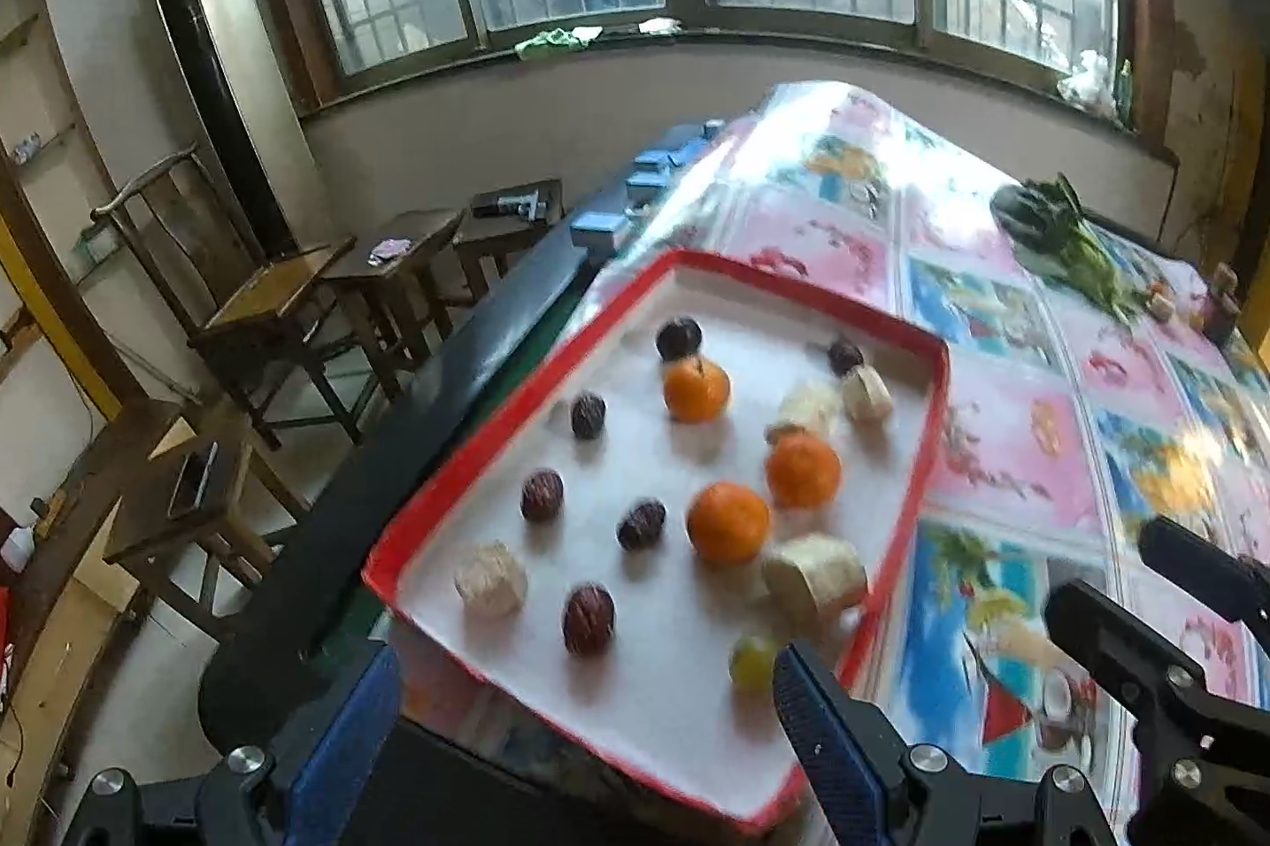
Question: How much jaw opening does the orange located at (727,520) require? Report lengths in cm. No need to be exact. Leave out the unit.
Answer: 3

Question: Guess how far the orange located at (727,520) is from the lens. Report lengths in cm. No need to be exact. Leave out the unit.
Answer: 22

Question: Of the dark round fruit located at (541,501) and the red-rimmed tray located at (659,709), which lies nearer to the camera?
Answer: red-rimmed tray

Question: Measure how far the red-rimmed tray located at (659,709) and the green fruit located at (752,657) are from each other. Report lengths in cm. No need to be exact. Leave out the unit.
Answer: 4

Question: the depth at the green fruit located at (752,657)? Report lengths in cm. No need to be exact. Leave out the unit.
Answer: 20

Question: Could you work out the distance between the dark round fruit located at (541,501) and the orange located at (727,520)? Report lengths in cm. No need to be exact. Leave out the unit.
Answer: 9

